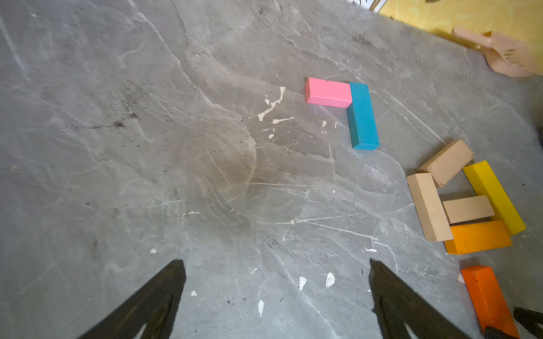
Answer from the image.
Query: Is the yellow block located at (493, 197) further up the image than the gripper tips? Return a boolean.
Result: True.
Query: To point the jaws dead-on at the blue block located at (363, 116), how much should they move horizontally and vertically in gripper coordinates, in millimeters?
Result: The sideways and vertical offset from the gripper's axis to the blue block located at (363, 116) is 118mm to the right and 28mm up.
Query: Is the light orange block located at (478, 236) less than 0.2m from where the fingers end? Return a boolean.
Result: False
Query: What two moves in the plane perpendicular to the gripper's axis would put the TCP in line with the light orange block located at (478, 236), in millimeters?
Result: Shift 245mm to the right and 87mm down.
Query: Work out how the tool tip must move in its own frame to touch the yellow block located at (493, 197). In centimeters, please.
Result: It's 29.1cm to the right, 6.1cm down and 14.2cm forward in the gripper's frame.
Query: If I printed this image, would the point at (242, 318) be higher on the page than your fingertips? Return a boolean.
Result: False.
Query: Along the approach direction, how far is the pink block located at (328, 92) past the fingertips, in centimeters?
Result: Something like 19.9cm.
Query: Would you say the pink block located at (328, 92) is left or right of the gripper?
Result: My answer: right.
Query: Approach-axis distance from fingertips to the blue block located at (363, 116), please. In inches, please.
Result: That'd be 7.3in.
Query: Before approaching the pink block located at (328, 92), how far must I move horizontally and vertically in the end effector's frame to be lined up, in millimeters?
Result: To line the gripper up with the pink block located at (328, 92) in its own frame, it should move 72mm to the right and 54mm up.
